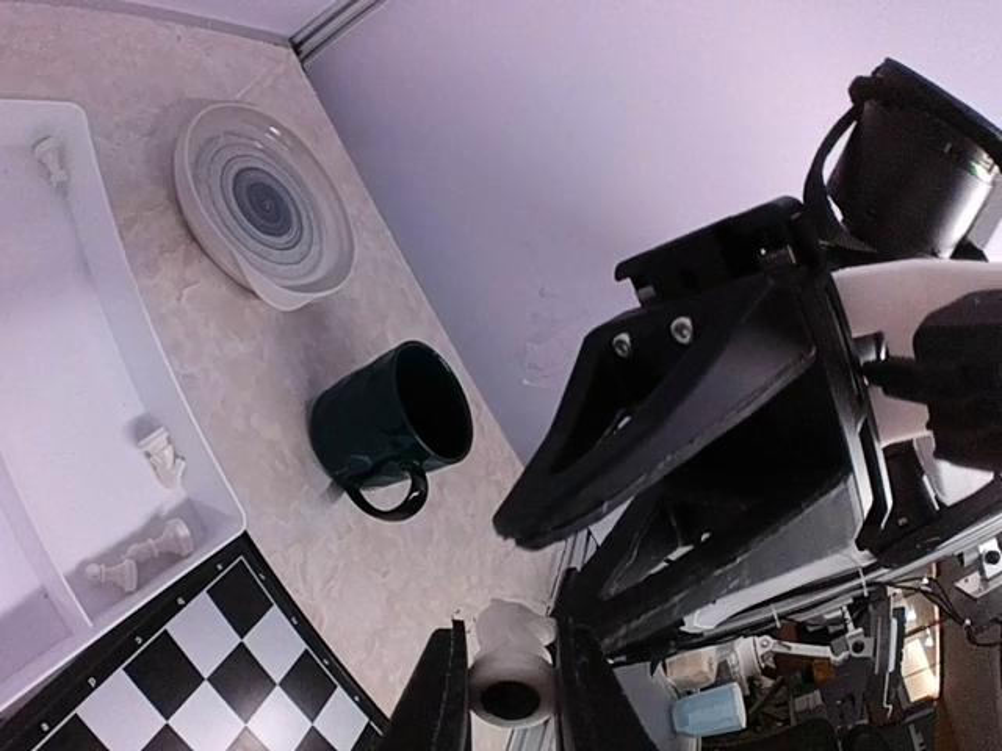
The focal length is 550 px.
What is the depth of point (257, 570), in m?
0.269
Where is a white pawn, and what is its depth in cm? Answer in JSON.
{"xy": [122, 574], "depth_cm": 20.3}
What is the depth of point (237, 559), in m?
0.260
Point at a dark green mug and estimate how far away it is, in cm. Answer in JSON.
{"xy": [392, 423], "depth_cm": 33.8}
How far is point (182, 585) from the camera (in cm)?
22.4
